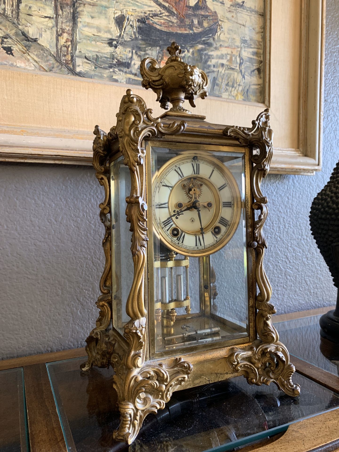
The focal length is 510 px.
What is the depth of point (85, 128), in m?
0.688
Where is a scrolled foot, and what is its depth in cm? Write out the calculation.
Location: (265, 366)
Edge pixels: (232, 351), (299, 386)
Size in the image = sqrt((299 - 232)^2 + (386 - 351)^2) = 76 px
Real size ≈ 8.1 cm
Distance = focal length * real size / size in the image = 510 * 8.1 / 76 = 54.4 cm
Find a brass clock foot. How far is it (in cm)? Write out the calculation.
Location: (142, 381)
Edge pixels: (130, 444), (145, 319)
Size in the image = sqrt((145 - 130)^2 + (444 - 319)^2) = 126 px
Real size ≈ 12.3 cm
Distance = focal length * real size / size in the image = 510 * 12.3 / 126 = 49.8 cm
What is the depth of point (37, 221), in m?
0.670
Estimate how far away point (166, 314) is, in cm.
53.0
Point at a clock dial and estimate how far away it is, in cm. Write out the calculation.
Location: (195, 204)
Edge pixels: (191, 152), (199, 255)
Size in the image = sqrt((199 - 191)^2 + (255 - 152)^2) = 103 px
Real size ≈ 11.0 cm
Distance = focal length * real size / size in the image = 510 * 11.0 / 103 = 54.5 cm
